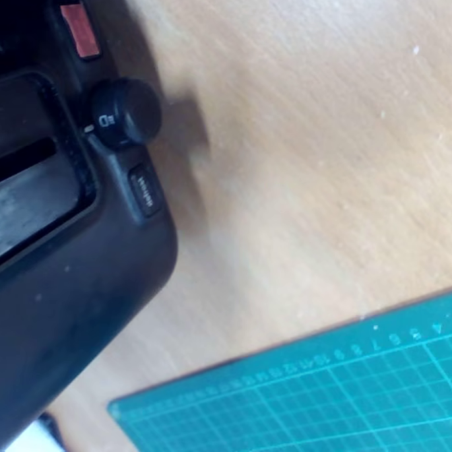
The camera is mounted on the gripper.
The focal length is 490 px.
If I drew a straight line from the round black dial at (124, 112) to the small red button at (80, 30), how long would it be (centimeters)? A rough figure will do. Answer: 4 cm
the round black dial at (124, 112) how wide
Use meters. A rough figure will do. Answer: 0.03 m
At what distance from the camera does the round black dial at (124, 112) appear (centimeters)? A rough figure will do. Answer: 23 cm
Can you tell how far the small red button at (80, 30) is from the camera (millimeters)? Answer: 227 mm
